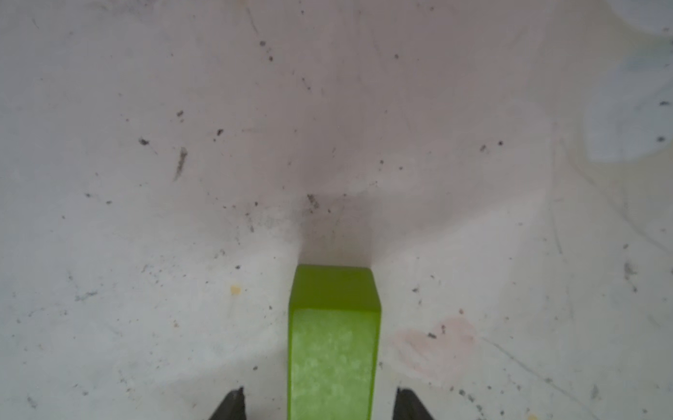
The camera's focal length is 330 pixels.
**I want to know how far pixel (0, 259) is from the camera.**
12.3 cm

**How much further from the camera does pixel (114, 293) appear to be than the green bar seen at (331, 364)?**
2.5 cm

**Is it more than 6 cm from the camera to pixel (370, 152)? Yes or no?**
yes

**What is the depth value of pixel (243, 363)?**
13.7 cm

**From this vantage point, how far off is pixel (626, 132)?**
11.8 cm

